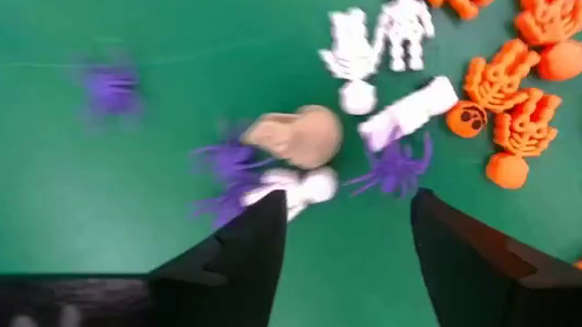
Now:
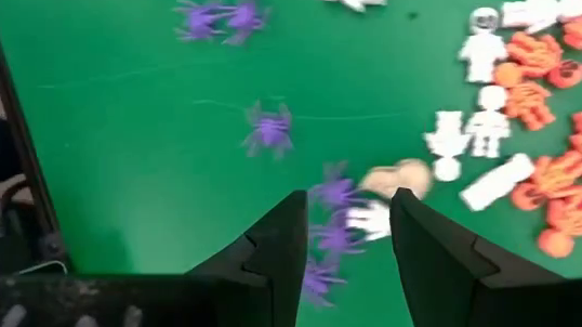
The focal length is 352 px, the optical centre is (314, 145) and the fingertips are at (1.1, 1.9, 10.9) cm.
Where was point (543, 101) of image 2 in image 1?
out of view
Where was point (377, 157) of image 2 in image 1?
[265, 101]
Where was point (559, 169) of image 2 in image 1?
[499, 71]
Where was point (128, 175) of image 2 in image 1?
out of view
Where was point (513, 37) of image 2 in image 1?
out of view
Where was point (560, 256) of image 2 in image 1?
[516, 186]
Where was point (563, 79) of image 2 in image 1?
out of view
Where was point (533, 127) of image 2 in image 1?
[466, 13]
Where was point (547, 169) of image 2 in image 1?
[484, 75]
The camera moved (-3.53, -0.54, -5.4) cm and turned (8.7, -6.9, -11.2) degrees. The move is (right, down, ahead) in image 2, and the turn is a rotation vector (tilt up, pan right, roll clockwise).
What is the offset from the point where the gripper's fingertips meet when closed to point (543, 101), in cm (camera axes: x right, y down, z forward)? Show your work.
Match in image 1: out of view, so can't triangulate
Estimated depth ≈ 16.3 cm
Right of the camera = (x - centre x) · depth / focal length = (543 - 314) · 16.3 / 352 = 10.6 cm
Down from the camera = (y - centre y) · depth / focal length = (101 - 145) · 16.3 / 352 = -2.0 cm
Offset = (right, down, depth) - fingertips = (10.6, -2.0, 16.3) - (1.1, 1.9, 10.9) = (9.5, -3.9, 5.4) cm
Between the fingers? no
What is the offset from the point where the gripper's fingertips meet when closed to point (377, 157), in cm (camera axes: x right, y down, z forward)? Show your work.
Match in image 1: (265, 101)
Lens distortion: small
Without the rotation = (265, 101) rotated by (-8.7, 6.9, 11.2) degrees = (312, 150)
Disparity in x = 312 - 377 = -65 px
Pixels from centre = 312 - 314 = -2 px
Depth = (focal length · move right - pixels from centre · move ahead) / disparity = (352 · (-3.53) - (-2) · (-5.4)) / (-65) = (-1242.56 - 10.8) / (-65) = -1253.36 / (-65) = 19.3 cm
Right of the camera = (x - centre x) · depth / focal length = (377 - 314) · 19.3 / 352 = 3.5 cm
Down from the camera = (y - centre y) · depth / focal length = (157 - 145) · 19.3 / 352 = 0.7 cm
Offset = (right, down, depth) - fingertips = (3.5, 0.7, 19.3) - (1.1, 1.9, 10.9) = (2.4, -1.2, 8.4) cm
Between the fingers? no
